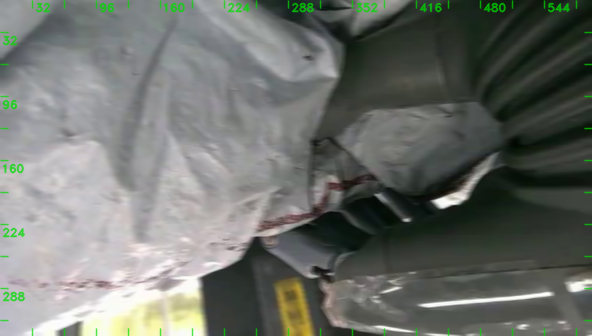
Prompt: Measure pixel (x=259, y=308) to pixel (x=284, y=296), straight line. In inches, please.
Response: approximately 0.9 inches

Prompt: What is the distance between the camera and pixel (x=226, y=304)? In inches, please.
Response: approximately 10.4 inches

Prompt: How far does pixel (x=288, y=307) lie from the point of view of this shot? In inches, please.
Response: approximately 10.1 inches

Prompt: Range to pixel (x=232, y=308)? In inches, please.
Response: approximately 10.3 inches

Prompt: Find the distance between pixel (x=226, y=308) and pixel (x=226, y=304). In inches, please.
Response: approximately 0.1 inches

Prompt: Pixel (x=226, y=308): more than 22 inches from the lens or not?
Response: no

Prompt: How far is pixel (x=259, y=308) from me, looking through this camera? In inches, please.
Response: approximately 10.2 inches

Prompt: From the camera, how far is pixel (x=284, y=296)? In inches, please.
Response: approximately 10.3 inches

